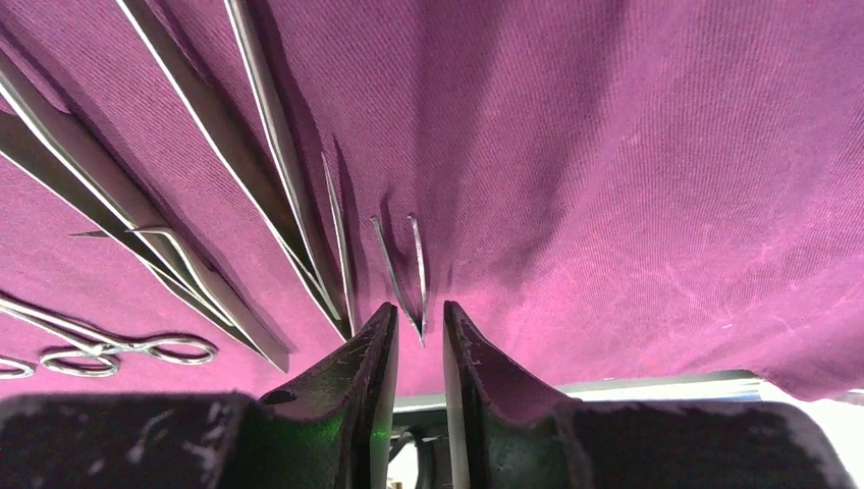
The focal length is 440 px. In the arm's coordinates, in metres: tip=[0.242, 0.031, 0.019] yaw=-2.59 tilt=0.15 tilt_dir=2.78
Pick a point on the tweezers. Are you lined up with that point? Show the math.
Tweezers: pixel (49, 145)
Spot straight below the gripper: (420, 302)
Offset right in the picture ≈ -0.061 m
Offset up in the picture ≈ 0.084 m
Picture right, in the arm's axes = (cos(yaw), sin(yaw)) = (cos(-2.59), sin(-2.59)) = (-0.852, -0.524)
Picture up, in the arm's axes = (-sin(yaw), cos(yaw)) = (0.524, -0.852)
Move = offset right * picture right + offset up * picture up = -0.061 * (-0.852, -0.524) + 0.084 * (0.524, -0.852) = (0.096, -0.040) m
Goal = tip + move = (0.242, 0.031) + (0.096, -0.040) = (0.338, -0.009) m
Length of the move = sqrt(0.096^2 + (-0.040)^2) = 0.104 m
Lined up (within 0.02 m)? 0.104 >= 0.02, so no
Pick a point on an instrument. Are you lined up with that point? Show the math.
Instrument: pixel (100, 348)
Spot straight below the gripper: (420, 302)
Offset right in the picture ≈ -0.121 m
Offset up in the picture ≈ -0.025 m
Picture right, in the arm's axes = (cos(yaw), sin(yaw)) = (cos(-2.59), sin(-2.59)) = (-0.852, -0.524)
Picture up, in the arm's axes = (-sin(yaw), cos(yaw)) = (0.524, -0.852)
Move = offset right * picture right + offset up * picture up = -0.121 * (-0.852, -0.524) + (-0.025) * (0.524, -0.852) = (0.090, 0.085) m
Goal = tip + move = (0.242, 0.031) + (0.090, 0.085) = (0.332, 0.116) m
Length of the move = sqrt(0.090^2 + 0.085^2) = 0.124 m
Lined up (within 0.02 m)? 0.124 >= 0.02, so no
